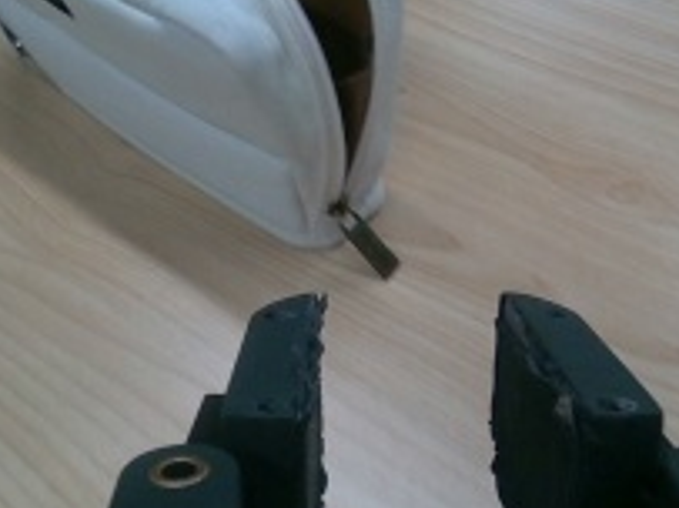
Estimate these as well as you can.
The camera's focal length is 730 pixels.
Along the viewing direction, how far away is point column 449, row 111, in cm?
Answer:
31.0 centimetres
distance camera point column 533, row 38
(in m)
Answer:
0.341 metres
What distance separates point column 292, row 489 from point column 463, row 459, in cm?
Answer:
14.5 centimetres
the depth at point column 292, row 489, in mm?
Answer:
75 millimetres
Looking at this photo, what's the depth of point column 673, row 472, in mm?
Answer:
69 millimetres
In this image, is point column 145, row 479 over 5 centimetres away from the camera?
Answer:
yes
